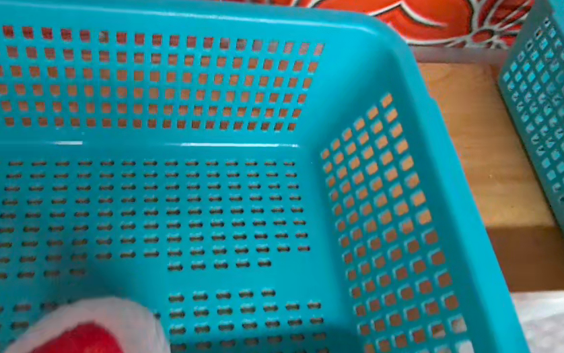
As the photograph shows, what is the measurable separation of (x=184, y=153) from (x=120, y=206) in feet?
0.20

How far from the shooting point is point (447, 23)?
0.47 metres

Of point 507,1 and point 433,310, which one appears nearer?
point 433,310

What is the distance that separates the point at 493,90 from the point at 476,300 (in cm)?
28.6

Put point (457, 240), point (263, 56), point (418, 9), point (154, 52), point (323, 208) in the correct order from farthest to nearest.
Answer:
1. point (418, 9)
2. point (323, 208)
3. point (263, 56)
4. point (154, 52)
5. point (457, 240)

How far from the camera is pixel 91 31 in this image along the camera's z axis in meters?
0.25

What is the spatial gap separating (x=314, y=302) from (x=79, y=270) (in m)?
0.15

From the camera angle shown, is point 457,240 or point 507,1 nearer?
point 457,240

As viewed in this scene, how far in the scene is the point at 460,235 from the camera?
0.808 feet

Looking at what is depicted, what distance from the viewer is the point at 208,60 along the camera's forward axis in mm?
284

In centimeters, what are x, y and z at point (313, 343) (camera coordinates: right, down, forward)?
(1.8, 9.8, 30.3)

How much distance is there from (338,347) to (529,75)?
0.903 ft

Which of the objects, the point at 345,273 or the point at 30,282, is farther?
the point at 345,273

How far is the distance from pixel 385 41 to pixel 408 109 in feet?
0.15

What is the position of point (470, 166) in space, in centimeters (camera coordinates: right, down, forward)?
(15.6, -1.0, 41.2)

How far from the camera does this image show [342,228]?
0.33 meters

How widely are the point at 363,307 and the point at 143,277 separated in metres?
0.14

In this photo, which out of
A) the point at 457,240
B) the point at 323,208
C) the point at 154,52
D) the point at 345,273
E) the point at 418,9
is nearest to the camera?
the point at 457,240

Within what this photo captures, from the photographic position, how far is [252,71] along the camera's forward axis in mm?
300

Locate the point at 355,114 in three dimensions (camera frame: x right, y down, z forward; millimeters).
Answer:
(49, -41, 319)

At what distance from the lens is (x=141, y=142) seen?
1.063 ft

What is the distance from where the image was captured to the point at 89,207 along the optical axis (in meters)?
0.29

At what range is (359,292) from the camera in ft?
1.01
